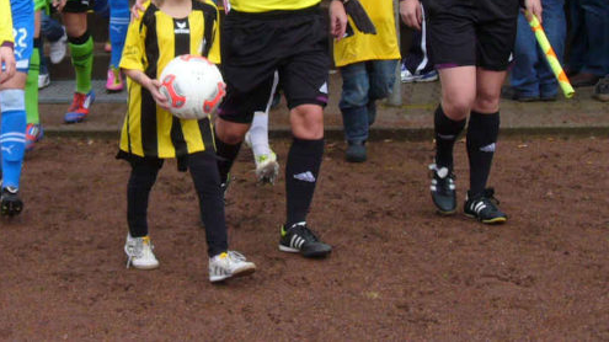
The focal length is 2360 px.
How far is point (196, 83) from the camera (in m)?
10.250
